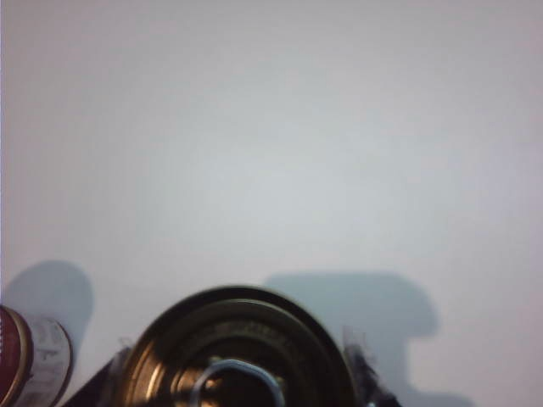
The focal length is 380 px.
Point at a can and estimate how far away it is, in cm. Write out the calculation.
Position in the image: (240, 347)
Endpoints: (134, 346), (336, 346)
Size in the image = 336 − 134 = 202 px
Actual size ≈ 4.8 cm
Depth = focal length × actual size / size in the image = 380 × 4.8 / 202 = 9.0 cm
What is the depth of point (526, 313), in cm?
18.0
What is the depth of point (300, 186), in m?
0.220
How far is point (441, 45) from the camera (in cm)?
24.6
